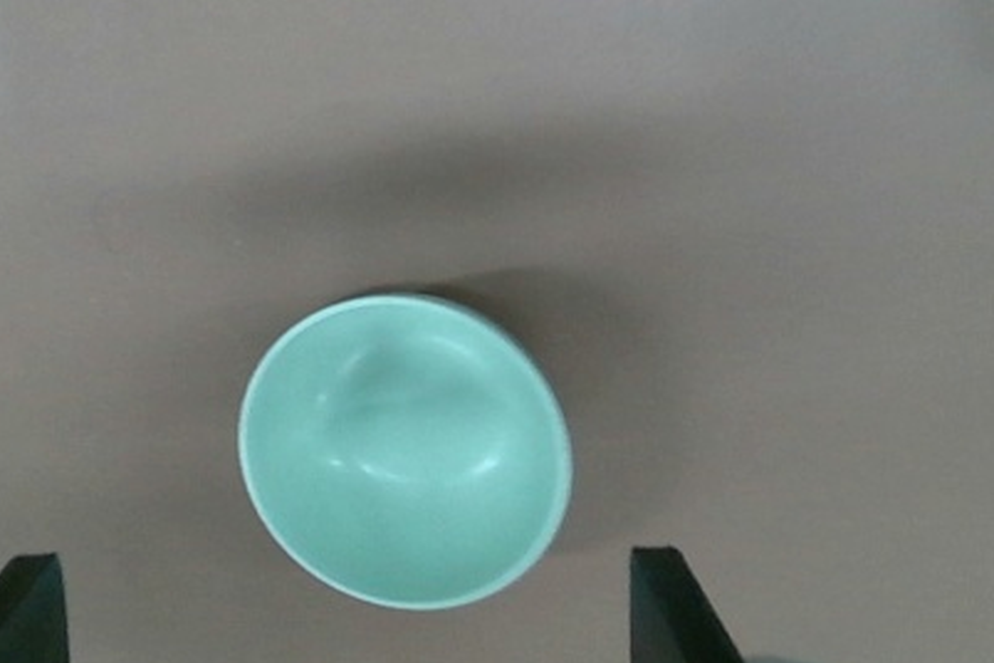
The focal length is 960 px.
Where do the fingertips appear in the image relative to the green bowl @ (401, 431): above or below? below
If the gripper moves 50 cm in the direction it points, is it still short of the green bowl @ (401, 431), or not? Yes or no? no
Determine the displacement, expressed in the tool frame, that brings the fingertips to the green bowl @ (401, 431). right by 0.9 cm, down by 6.9 cm, forward by 26.7 cm
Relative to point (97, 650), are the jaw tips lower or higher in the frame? higher
